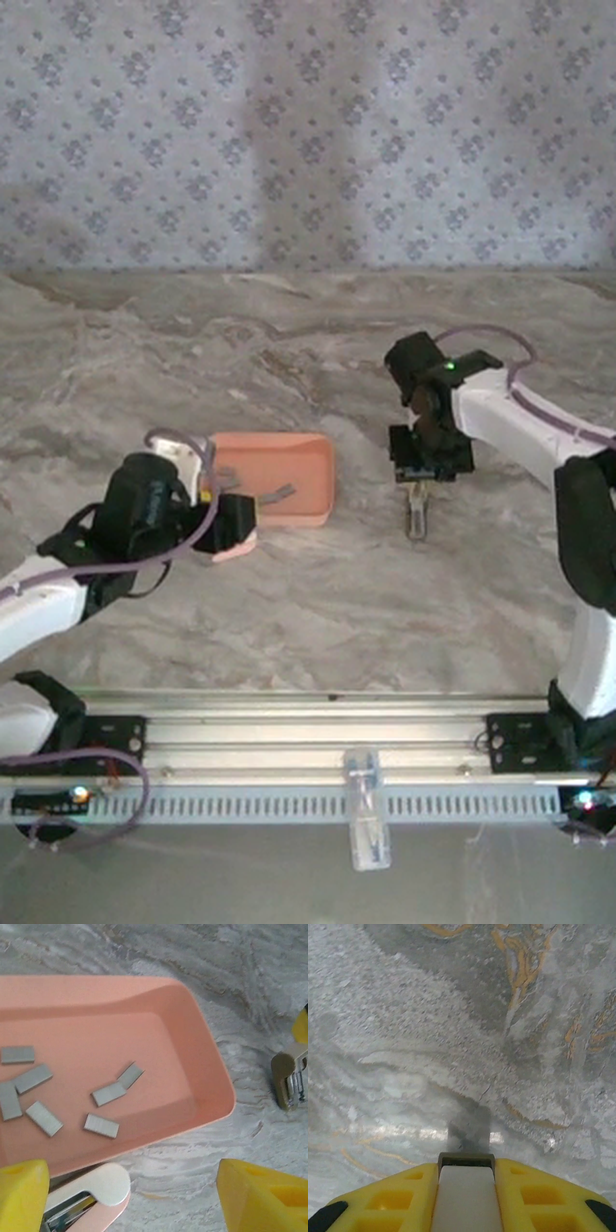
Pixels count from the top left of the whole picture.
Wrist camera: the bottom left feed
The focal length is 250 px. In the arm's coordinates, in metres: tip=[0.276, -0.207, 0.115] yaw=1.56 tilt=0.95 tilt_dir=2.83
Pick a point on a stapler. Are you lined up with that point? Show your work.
Stapler: pixel (93, 1200)
Going straight down, the gripper lands at: (87, 1183)
Offset right in the picture ≈ 0.006 m
Offset up in the picture ≈ -0.010 m
Picture right, in the arm's axes = (cos(yaw), sin(yaw)) = (cos(1.56), sin(1.56)) = (0.011, 1.000)
Picture up, in the arm's axes = (-sin(yaw), cos(yaw)) = (-1.000, 0.011)
Move = offset right × picture right + offset up × picture up = 0.006 × (0.011, 1.000) + (-0.010) × (-1.000, 0.011) = (0.010, 0.006) m
New position = tip + move = (0.276, -0.207) + (0.010, 0.006) = (0.286, -0.201) m
Distance to move = √(0.010² + 0.006²) = 0.012 m
Lined up (within 0.02 m)? 0.012 < 0.02, so yes
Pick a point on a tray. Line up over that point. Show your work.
Tray: pixel (81, 982)
Going straight down, the gripper lands at: (87, 1183)
Offset right in the picture ≈ -0.020 m
Offset up in the picture ≈ 0.140 m
Picture right, in the arm's axes = (cos(yaw), sin(yaw)) = (cos(1.56), sin(1.56)) = (0.011, 1.000)
Picture up, in the arm's axes = (-sin(yaw), cos(yaw)) = (-1.000, 0.011)
Move = offset right × picture right + offset up × picture up = -0.020 × (0.011, 1.000) + 0.140 × (-1.000, 0.011) = (-0.140, -0.018) m
New position = tip + move = (0.276, -0.207) + (-0.140, -0.018) = (0.136, -0.225) m
Distance to move = √((-0.140)² + (-0.018)²) = 0.141 m
Already lined up (within 0.02 m)? 0.141 ≥ 0.02, so no
